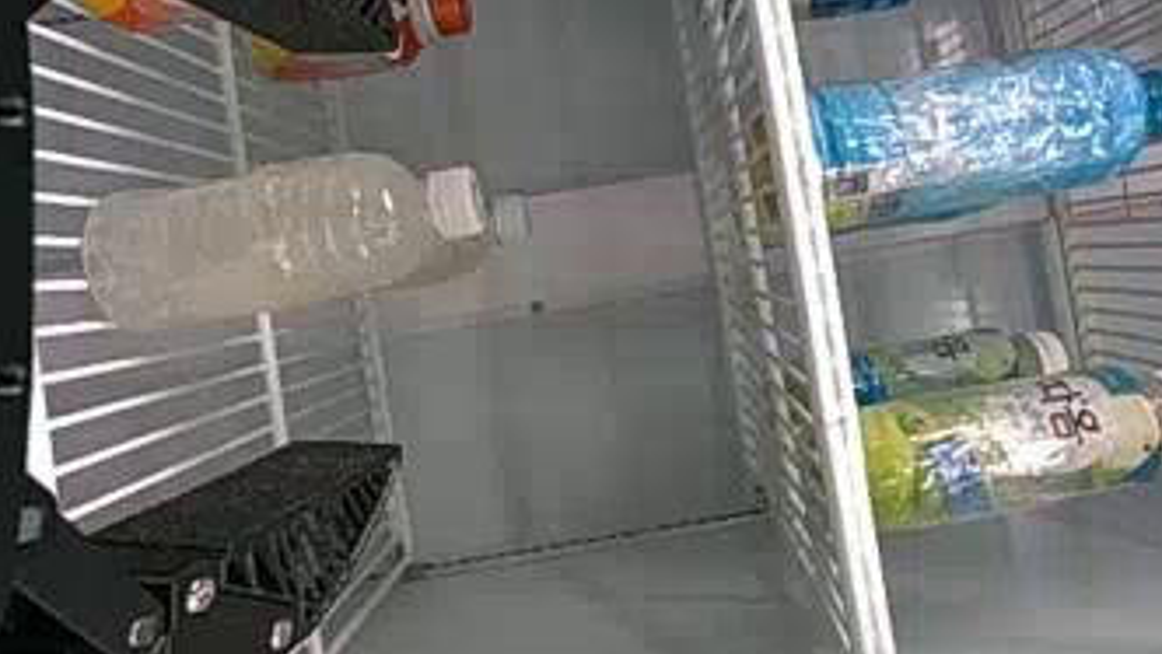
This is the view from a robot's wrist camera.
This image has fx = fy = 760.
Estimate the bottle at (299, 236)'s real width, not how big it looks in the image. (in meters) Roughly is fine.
Roughly 0.06 meters.
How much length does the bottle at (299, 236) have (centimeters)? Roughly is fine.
Roughly 16 centimeters.
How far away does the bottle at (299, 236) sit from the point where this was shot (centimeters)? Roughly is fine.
Roughly 30 centimeters.
